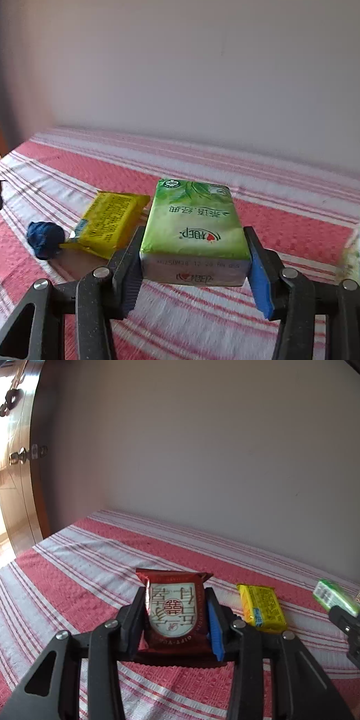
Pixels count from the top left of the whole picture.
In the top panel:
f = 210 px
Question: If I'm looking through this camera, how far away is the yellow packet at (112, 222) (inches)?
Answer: 7.2 in.

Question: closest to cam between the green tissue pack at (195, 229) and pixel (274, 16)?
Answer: The green tissue pack at (195, 229).

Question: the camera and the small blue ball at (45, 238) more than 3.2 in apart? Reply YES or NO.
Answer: YES.

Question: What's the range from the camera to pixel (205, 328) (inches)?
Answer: 4.7 in.

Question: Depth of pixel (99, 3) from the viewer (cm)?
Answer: 24.8 cm.

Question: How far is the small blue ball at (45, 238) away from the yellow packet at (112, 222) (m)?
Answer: 0.067 m.

